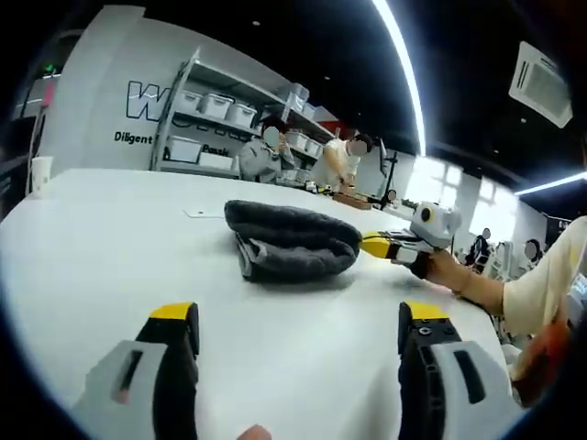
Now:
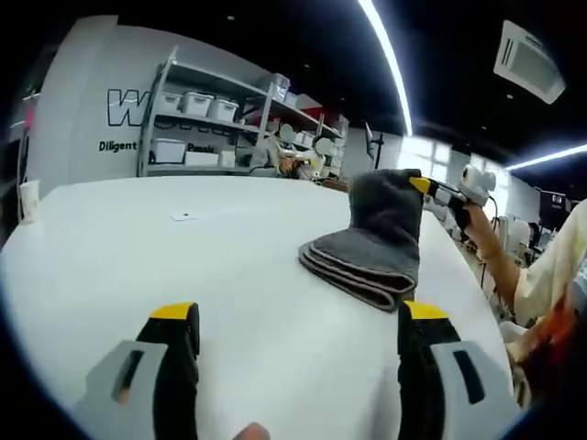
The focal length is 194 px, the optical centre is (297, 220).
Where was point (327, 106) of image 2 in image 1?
[344, 121]
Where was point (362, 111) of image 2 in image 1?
[378, 128]
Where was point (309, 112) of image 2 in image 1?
[326, 125]
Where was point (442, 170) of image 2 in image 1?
[452, 193]
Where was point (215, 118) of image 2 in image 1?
[232, 122]
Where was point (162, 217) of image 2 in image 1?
[175, 212]
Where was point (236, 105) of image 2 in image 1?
[254, 111]
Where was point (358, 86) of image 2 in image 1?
[375, 103]
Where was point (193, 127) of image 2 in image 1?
[210, 129]
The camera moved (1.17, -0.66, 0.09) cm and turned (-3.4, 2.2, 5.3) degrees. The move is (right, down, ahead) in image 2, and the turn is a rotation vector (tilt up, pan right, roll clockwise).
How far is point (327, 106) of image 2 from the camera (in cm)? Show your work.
Same point in image 1: (344, 121)
Lens distortion: too large to triangulate
Depth ≈ 454.2 cm
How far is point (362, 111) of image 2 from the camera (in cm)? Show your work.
Same point in image 1: (378, 128)
Lens distortion: too large to triangulate
Depth ≈ 437.5 cm
